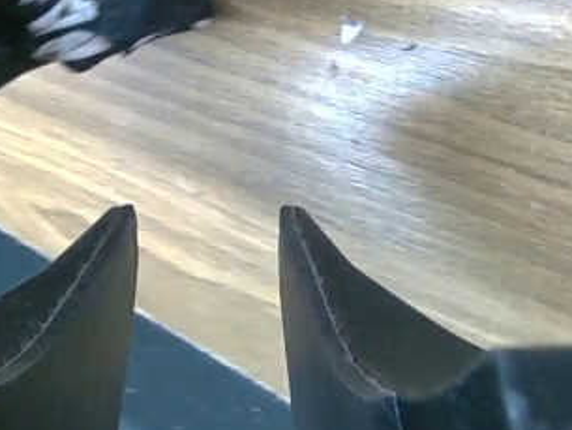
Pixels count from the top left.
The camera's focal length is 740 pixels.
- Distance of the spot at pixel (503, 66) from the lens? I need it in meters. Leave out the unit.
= 0.168
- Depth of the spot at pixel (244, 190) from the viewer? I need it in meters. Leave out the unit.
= 0.215
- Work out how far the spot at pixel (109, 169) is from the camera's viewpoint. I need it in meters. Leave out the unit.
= 0.243
